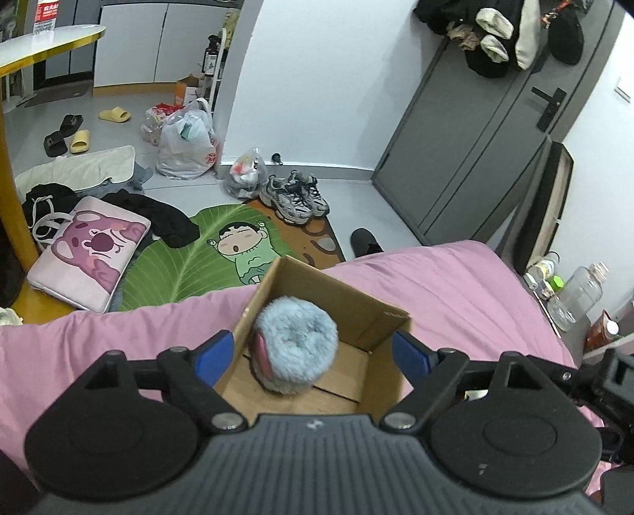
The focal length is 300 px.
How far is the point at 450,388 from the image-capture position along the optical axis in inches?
2.91

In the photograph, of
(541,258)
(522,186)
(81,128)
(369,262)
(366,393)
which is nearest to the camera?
(366,393)

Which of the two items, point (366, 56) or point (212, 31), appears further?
point (212, 31)

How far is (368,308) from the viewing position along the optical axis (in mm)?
292

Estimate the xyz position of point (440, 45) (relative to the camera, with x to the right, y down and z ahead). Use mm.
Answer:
(614, -1068, 1043)

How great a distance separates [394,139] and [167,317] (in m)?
1.506

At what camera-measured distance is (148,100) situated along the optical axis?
58.71 inches

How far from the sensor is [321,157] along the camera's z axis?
4.524 feet

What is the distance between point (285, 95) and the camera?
103.9 cm

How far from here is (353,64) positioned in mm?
1021

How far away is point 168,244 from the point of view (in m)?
0.871

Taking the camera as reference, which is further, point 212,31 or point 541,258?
point 212,31

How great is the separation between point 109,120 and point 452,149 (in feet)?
5.990

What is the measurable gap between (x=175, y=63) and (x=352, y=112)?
136.6 centimetres

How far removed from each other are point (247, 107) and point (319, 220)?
552 millimetres

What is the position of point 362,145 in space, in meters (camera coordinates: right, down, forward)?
(0.250, -0.618, 1.425)

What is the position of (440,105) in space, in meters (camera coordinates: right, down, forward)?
(0.605, -0.760, 1.166)

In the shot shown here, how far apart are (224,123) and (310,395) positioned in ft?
3.636

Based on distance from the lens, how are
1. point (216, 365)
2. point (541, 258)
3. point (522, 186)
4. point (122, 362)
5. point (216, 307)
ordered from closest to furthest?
point (122, 362), point (216, 365), point (216, 307), point (541, 258), point (522, 186)

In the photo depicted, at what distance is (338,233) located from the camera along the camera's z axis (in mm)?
1227

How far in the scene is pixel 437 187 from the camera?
4.216ft

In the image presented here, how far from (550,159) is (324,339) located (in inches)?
30.09

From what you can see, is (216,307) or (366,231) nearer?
(216,307)
